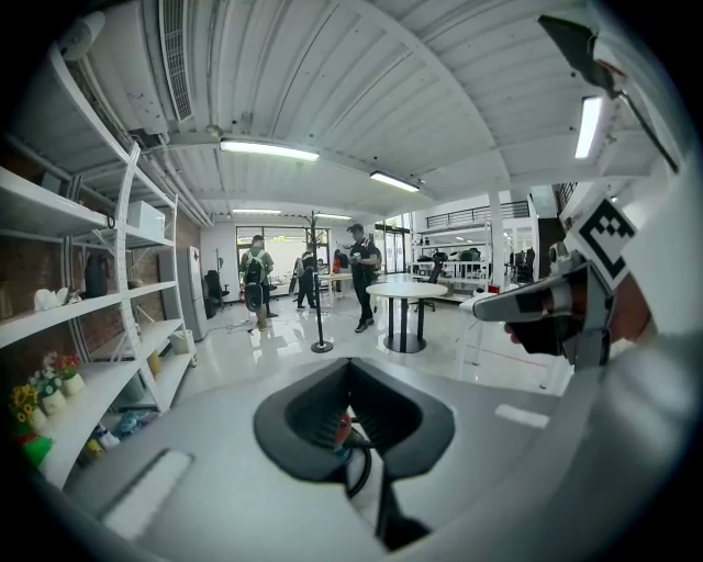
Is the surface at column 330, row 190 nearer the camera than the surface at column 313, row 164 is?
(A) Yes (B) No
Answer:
B
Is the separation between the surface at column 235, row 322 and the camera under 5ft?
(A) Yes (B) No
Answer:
B
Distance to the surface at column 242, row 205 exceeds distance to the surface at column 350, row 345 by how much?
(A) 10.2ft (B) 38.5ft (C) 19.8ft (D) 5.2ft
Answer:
D
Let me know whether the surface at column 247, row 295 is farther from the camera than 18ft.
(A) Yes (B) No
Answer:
B
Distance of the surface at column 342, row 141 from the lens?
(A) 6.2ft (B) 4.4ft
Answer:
A
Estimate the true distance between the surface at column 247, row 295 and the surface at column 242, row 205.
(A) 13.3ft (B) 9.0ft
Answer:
B
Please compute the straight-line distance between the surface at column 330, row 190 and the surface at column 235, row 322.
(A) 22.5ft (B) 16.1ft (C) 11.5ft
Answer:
C
